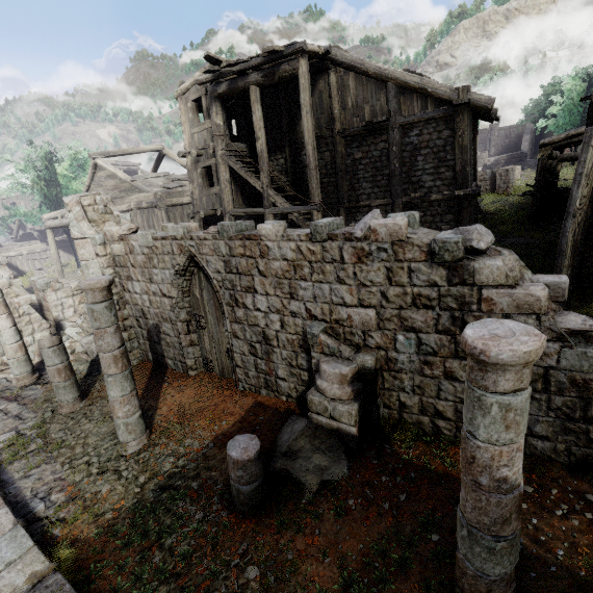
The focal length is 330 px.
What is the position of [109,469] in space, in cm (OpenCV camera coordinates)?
(-387, 359, 701)

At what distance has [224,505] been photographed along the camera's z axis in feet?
18.6

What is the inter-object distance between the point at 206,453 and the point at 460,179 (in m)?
11.8

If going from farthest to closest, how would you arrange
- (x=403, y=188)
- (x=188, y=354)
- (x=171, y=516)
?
(x=403, y=188), (x=188, y=354), (x=171, y=516)

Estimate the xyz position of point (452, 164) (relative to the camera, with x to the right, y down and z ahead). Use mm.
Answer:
(5688, -4816, 12026)

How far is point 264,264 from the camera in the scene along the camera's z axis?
7294 millimetres

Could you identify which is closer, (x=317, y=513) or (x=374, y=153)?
(x=317, y=513)

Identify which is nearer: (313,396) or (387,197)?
(313,396)

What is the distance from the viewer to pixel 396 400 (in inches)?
251

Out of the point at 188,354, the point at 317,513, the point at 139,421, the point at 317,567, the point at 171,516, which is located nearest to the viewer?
the point at 317,567

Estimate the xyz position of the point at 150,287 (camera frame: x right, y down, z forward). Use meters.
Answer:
(-4.34, -0.27, 9.97)

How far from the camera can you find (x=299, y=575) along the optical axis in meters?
4.46

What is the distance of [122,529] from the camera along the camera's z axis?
18.3 ft

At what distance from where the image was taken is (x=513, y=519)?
3085 mm

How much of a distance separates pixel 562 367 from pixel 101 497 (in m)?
8.12

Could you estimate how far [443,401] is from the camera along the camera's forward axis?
19.2 feet

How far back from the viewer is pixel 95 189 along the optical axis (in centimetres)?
2204

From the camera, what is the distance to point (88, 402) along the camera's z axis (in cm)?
975

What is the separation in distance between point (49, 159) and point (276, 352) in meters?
32.6

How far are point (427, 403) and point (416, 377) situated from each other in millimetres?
528

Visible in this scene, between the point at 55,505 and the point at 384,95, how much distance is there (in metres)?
15.4

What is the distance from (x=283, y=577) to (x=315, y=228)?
17.7 feet
